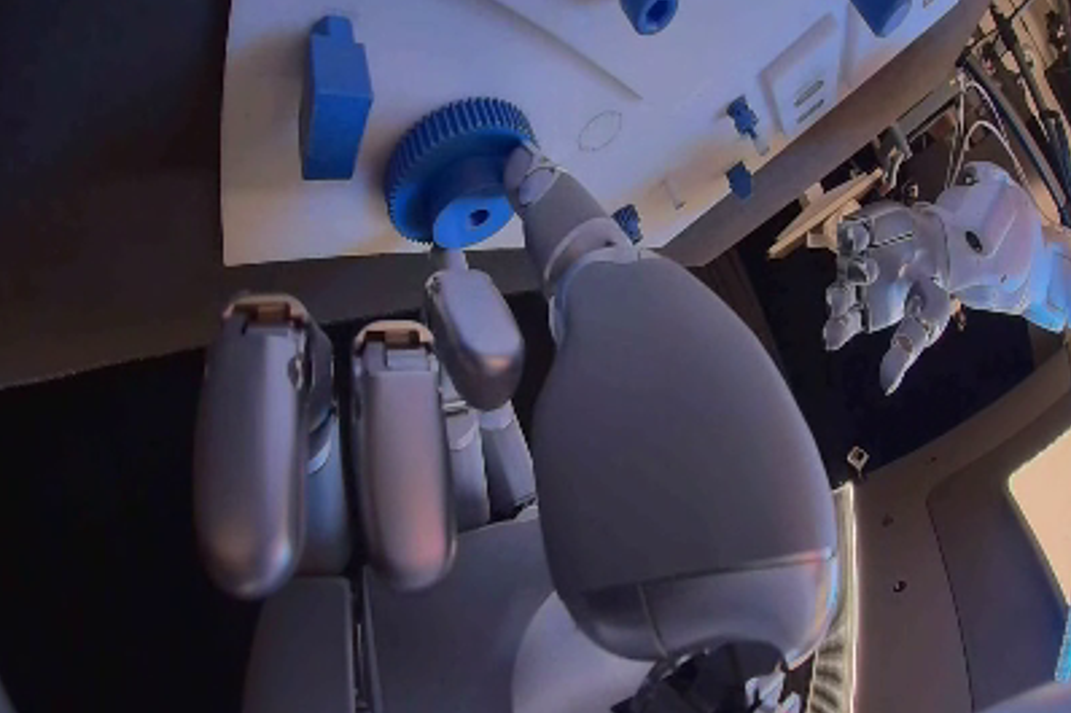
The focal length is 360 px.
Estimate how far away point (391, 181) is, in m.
0.114
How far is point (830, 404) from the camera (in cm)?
216.9
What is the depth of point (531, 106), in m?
0.124
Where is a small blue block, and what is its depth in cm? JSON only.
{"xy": [340, 92], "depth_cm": 6.0}
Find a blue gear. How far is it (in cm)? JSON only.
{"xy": [448, 173], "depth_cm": 12.0}
